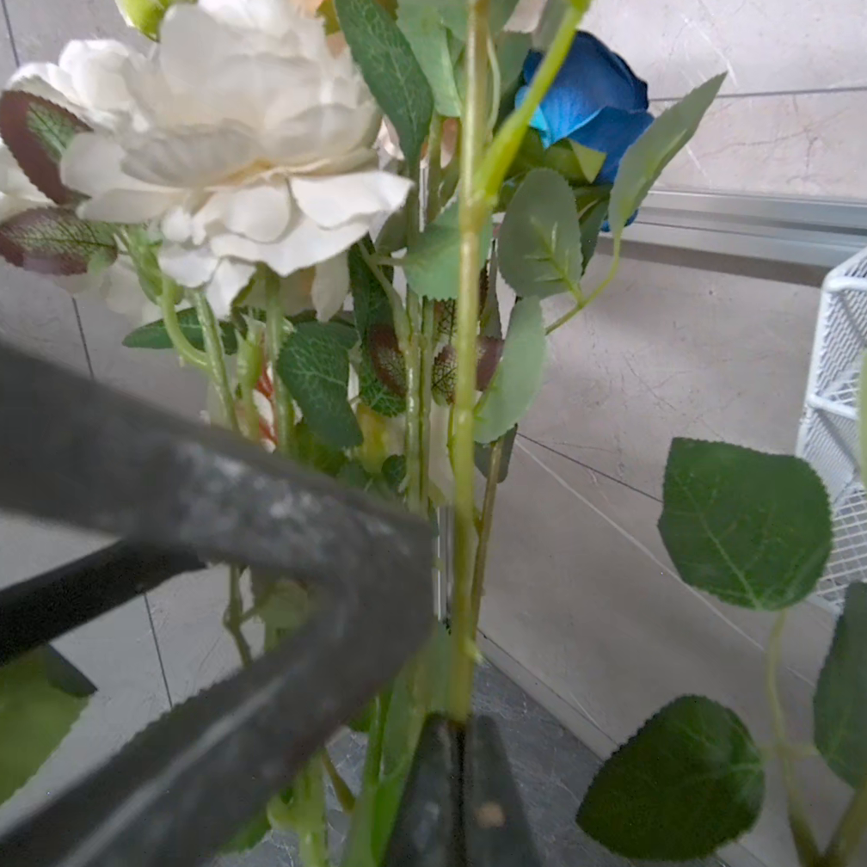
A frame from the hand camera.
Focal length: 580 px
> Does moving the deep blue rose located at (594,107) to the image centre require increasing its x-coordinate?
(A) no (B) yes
(A) no
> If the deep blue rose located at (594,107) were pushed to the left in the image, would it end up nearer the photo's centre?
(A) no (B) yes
(B) yes
